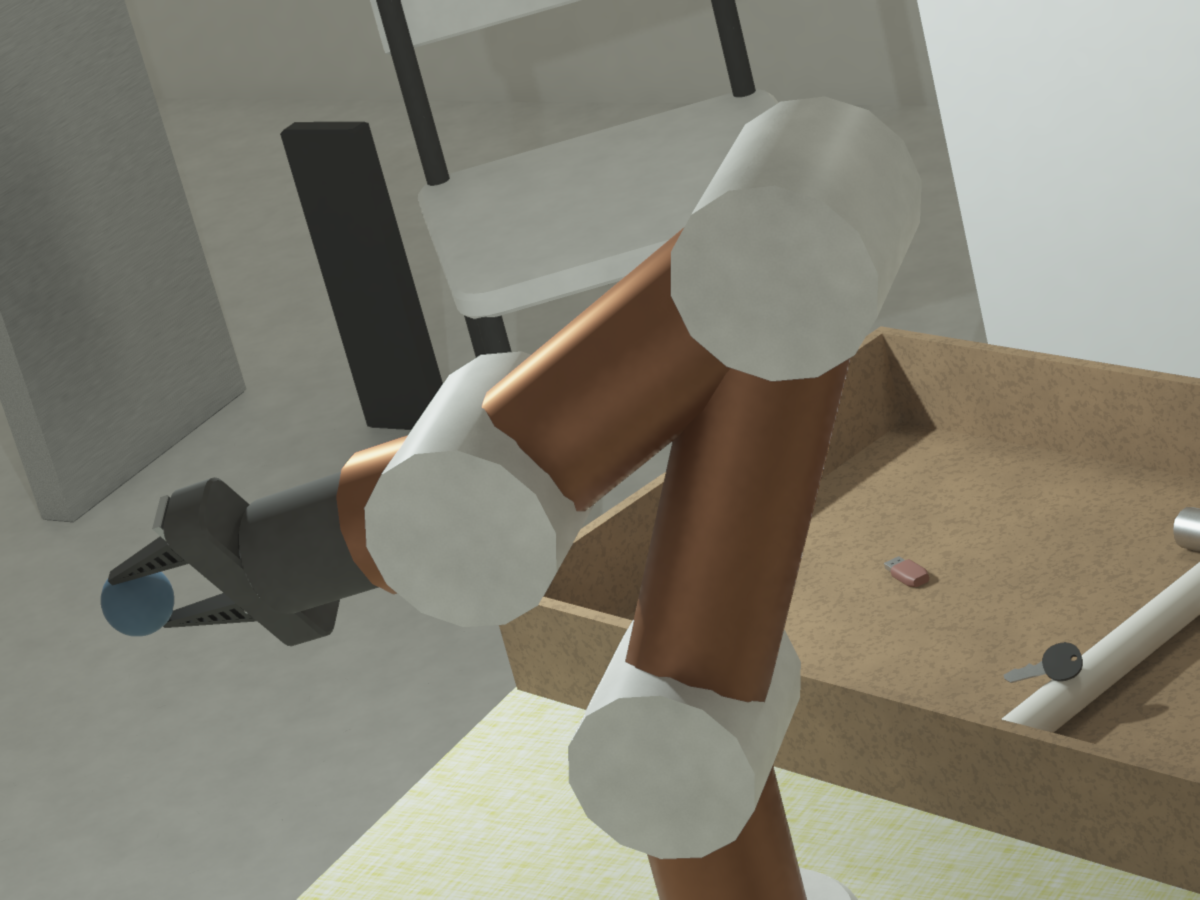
Q: Need to know the nearer one: the plug at (907, 572) or the ball at (138, 604).
A: the ball
Q: Need to know the nearer one: pixel (1156, 718) or pixel (821, 524).
A: pixel (1156, 718)
Q: Need to know the nearer one: the key at (1051, 665) or pixel (610, 201).
A: the key at (1051, 665)
Q: Need to know the nearer one: pixel (208, 10) or pixel (381, 846).
A: pixel (381, 846)
Q: Need to know the nearer one: pixel (410, 368) or pixel (807, 513).
A: pixel (807, 513)
